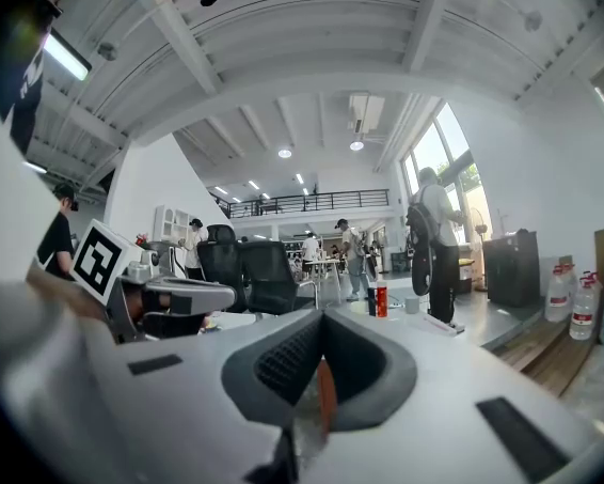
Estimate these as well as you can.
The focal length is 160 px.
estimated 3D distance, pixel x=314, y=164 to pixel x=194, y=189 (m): 5.19
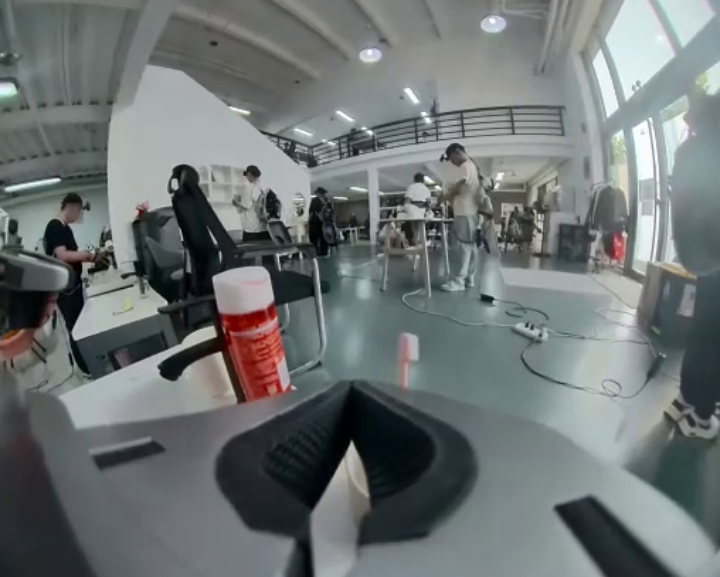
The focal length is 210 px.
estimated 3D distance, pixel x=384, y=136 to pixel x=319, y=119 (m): 2.31
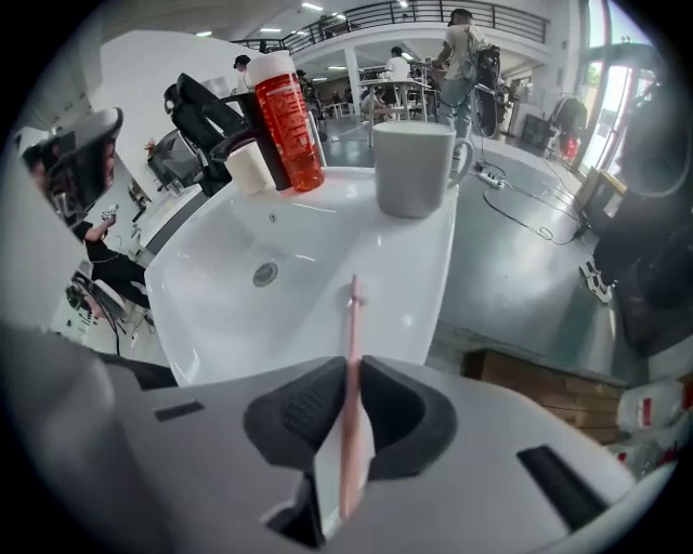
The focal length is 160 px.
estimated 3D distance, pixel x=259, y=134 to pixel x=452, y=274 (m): 0.79
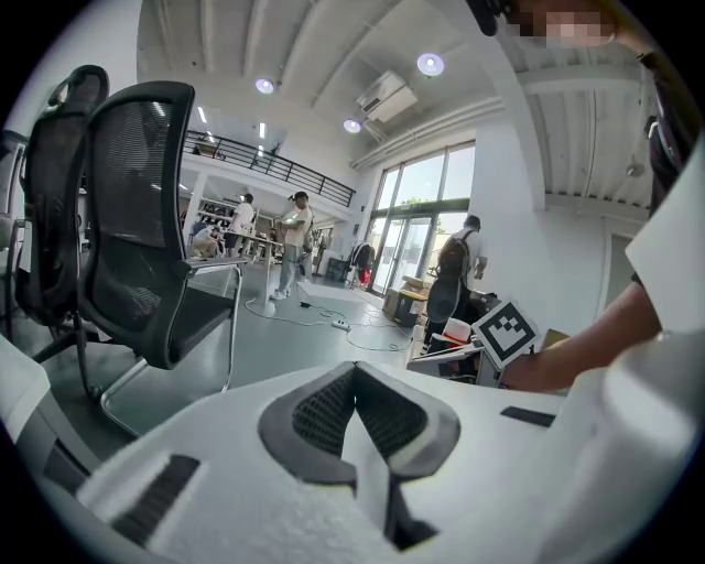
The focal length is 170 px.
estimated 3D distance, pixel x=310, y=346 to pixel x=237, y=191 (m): 6.23
